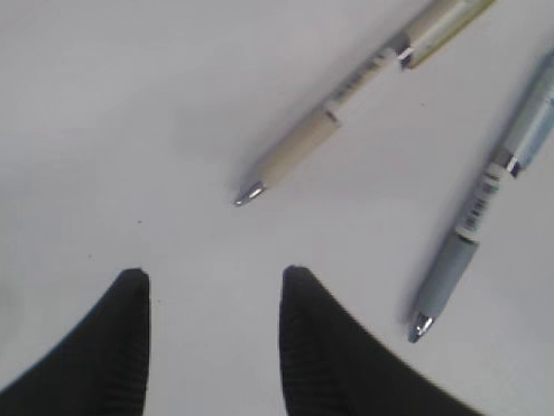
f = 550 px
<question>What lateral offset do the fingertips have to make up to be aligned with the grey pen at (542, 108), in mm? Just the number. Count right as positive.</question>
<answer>133</answer>
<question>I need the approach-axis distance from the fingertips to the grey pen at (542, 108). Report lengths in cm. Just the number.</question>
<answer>11.7</answer>
